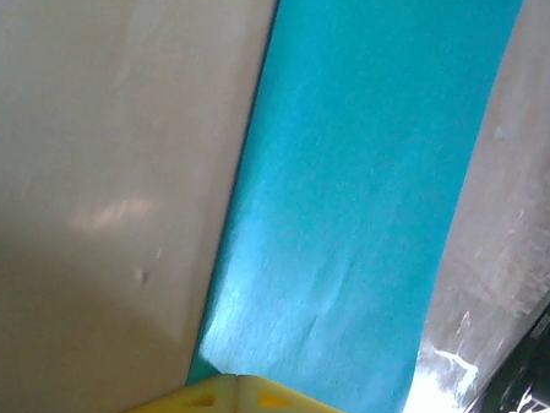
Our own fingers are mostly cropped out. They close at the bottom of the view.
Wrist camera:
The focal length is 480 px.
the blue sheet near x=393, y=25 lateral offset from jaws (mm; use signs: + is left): -30
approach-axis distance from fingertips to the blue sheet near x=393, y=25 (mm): 28
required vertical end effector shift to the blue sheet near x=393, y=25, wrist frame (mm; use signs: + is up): 66
